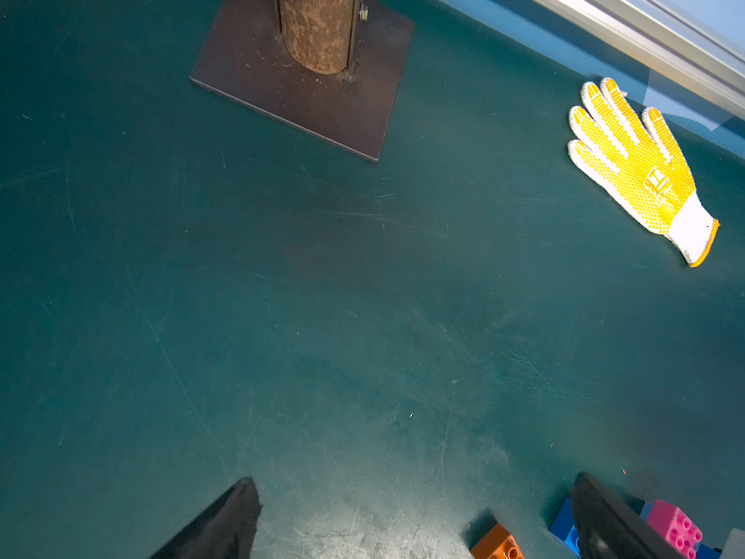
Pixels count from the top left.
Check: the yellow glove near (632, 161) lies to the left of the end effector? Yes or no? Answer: No.
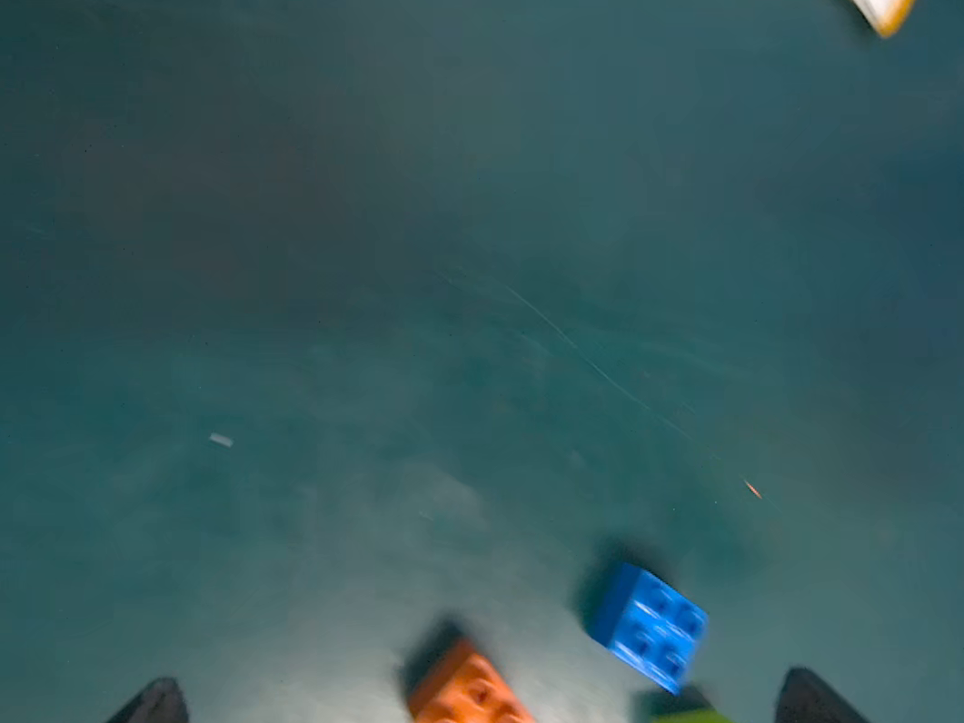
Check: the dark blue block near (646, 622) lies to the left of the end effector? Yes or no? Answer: No.
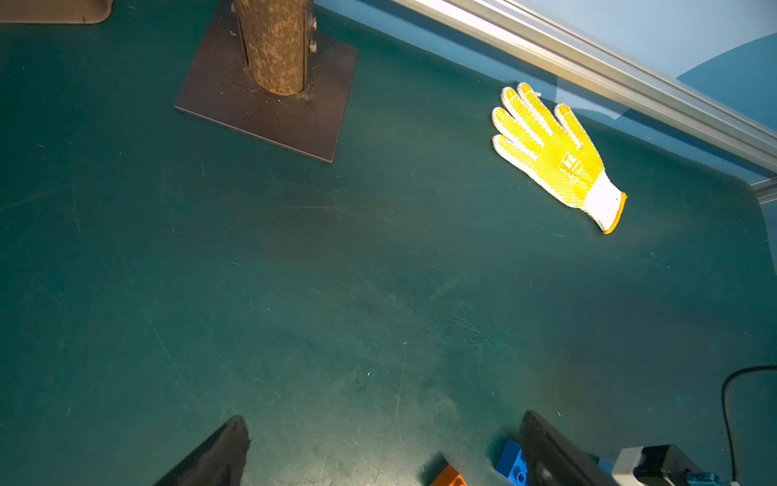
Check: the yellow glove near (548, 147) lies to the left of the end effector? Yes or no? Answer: No.
